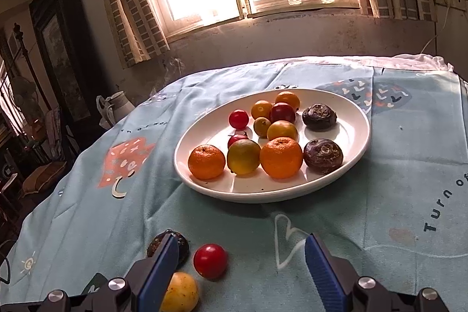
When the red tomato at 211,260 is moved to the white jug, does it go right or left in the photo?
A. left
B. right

A.

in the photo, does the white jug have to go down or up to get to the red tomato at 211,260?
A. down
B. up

A.

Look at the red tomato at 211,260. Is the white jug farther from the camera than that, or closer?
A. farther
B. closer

A.

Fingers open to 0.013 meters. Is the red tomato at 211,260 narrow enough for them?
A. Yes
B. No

B.

